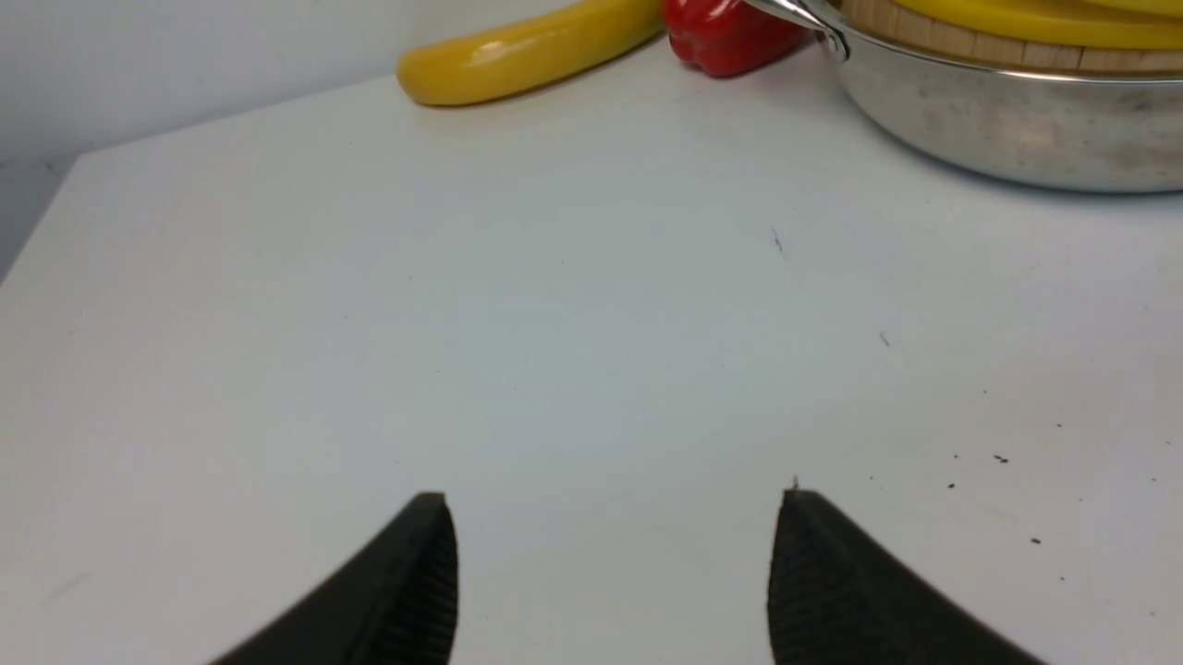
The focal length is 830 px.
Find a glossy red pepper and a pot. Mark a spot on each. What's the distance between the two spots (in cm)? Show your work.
Glossy red pepper: pixel (728, 38), depth: about 43.6 cm
Pot: pixel (1057, 130), depth: about 30.7 cm
Gap across the image: about 12.8 cm
Depth gap = 43.6 - 30.7 = 12.9 cm
Total distance = sqrt(gap across the image^2 + depth gap^2) = sqrt(12.8^2 + 12.9^2) = 18.2 cm
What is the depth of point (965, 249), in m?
0.337
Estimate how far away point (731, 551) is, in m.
0.261
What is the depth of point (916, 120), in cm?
34.8
